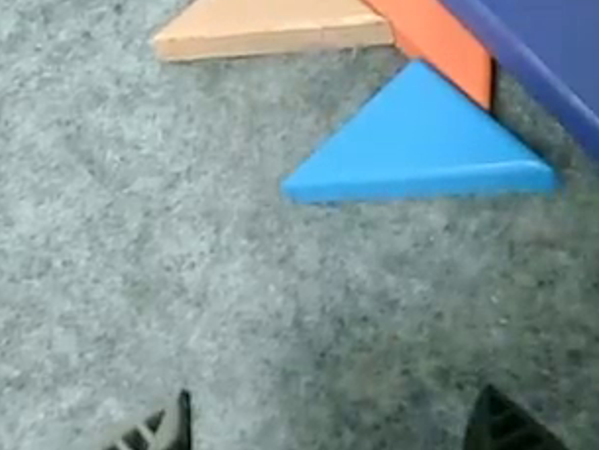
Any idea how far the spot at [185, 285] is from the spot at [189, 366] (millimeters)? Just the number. 14
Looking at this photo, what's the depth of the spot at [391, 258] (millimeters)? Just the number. 148
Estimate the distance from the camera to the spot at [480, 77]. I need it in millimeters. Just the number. 149
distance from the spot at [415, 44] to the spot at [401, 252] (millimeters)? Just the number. 36
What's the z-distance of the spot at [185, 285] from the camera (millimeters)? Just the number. 157
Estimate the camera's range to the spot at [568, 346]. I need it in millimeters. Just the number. 137
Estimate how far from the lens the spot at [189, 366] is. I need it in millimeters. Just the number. 152
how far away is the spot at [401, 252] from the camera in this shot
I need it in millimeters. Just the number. 148
